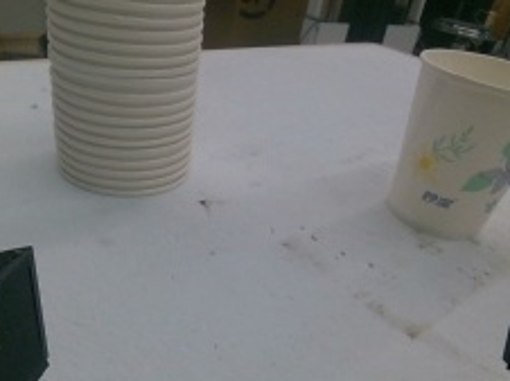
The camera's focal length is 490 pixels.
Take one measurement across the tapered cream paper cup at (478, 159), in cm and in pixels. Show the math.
Real span ≈ 9.8 cm
Endpoints: (460, 238), (501, 60)
Apparent span = √((501 − 460)² + (238 − 60)²) = 183 px
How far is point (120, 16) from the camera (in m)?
0.20
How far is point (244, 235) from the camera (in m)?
0.24
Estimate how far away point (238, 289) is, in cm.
20.4
